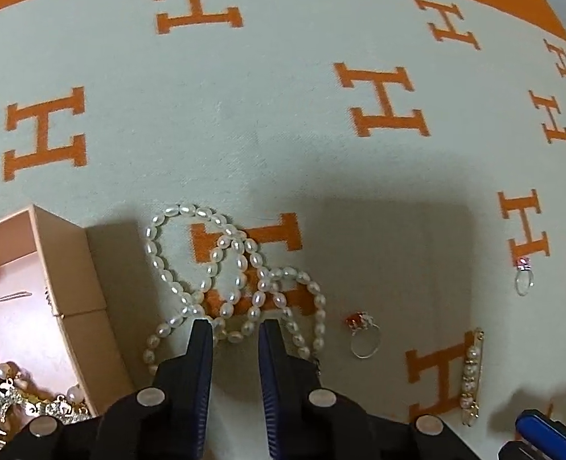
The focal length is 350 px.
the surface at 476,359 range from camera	16 cm.
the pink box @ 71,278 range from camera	10 cm.
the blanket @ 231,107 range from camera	15 cm.
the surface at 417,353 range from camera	15 cm.
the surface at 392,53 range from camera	18 cm.
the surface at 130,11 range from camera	15 cm.
